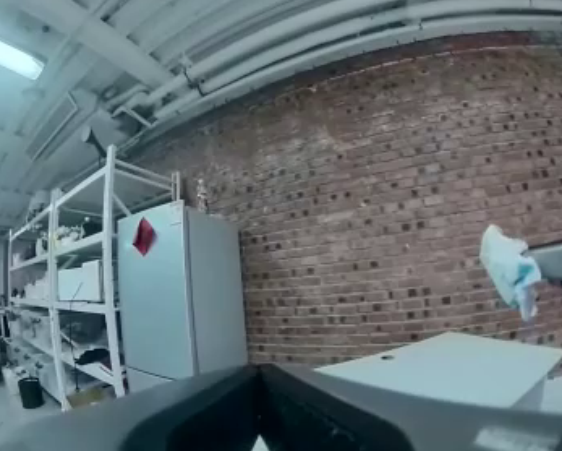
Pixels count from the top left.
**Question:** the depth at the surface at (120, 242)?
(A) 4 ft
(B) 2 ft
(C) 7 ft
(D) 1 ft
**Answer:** A

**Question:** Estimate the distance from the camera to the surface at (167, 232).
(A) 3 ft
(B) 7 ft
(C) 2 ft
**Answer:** A

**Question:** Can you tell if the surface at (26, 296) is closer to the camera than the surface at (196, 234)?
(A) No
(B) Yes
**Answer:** A

